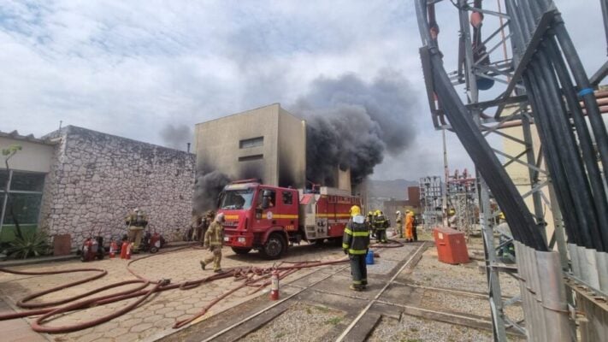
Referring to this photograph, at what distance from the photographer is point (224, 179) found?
20.5 meters

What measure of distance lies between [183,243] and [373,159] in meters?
20.0

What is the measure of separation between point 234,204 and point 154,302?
408cm

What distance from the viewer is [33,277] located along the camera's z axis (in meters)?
6.11

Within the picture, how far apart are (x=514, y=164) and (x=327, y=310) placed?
11230 mm

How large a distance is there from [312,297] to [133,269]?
5.17 meters

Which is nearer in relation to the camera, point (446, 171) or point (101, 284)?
point (101, 284)

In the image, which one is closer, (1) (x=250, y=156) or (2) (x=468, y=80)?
(2) (x=468, y=80)

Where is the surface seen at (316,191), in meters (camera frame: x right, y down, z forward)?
(0.57, 0.93, 11.51)

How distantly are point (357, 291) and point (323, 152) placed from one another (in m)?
19.0

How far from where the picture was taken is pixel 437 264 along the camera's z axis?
8023 millimetres

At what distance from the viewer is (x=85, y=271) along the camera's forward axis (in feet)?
22.4

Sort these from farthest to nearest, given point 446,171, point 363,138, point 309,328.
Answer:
point 363,138, point 446,171, point 309,328

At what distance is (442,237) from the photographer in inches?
342

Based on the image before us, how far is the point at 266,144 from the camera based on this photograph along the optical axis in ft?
62.8

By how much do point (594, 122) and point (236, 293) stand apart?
5.43 meters

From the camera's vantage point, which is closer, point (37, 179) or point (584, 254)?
point (584, 254)

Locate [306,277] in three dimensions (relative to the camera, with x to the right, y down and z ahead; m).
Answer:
(0.06, 2.57, 6.28)

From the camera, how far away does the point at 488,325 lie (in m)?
3.64

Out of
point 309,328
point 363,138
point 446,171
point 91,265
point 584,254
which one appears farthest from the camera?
point 363,138

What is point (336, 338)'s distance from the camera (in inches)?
132

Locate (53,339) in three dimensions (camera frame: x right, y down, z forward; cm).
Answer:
(-311, 209, 323)

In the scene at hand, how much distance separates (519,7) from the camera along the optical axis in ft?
7.75
